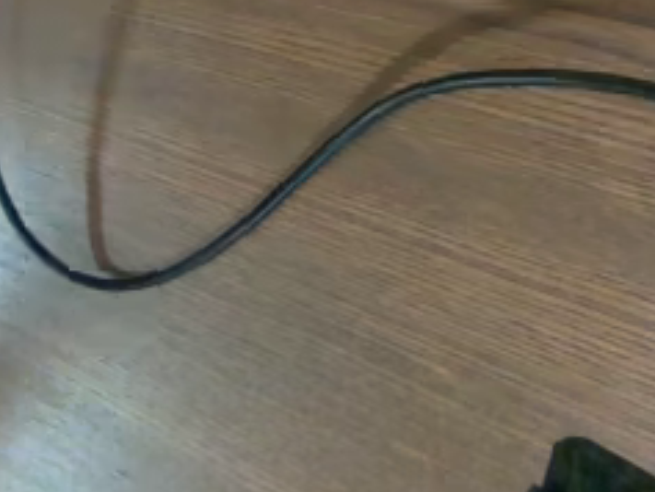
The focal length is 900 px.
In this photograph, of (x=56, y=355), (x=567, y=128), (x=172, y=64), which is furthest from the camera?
(x=56, y=355)

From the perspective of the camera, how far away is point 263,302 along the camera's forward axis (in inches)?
12.43

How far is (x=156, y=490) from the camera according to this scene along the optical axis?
34.4 centimetres

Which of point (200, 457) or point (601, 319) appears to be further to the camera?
point (200, 457)

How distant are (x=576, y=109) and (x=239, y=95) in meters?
0.108

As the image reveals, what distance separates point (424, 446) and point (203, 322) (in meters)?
0.086

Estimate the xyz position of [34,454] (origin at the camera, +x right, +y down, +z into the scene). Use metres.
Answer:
(-0.121, 0.087, 0.367)

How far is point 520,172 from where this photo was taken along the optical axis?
0.908 feet

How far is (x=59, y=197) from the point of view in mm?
345

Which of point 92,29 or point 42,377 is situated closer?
point 92,29

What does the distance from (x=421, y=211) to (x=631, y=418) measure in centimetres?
8.0

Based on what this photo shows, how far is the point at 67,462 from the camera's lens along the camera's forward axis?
0.360 m

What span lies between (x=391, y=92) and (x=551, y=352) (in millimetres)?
90

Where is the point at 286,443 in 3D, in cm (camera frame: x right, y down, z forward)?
(-1.6, 6.7, 32.0)

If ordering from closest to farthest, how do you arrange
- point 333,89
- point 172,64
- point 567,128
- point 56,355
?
point 567,128
point 333,89
point 172,64
point 56,355

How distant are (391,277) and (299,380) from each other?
0.049 metres

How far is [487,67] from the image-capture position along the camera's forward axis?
0.276 metres

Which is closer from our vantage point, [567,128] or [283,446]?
[567,128]

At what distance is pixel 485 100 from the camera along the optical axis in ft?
0.912

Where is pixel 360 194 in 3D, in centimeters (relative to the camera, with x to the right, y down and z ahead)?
(1.0, -1.7, 29.7)

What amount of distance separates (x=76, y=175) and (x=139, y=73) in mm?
50

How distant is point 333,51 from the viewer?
11.56 inches

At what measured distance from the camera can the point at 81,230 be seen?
344 millimetres
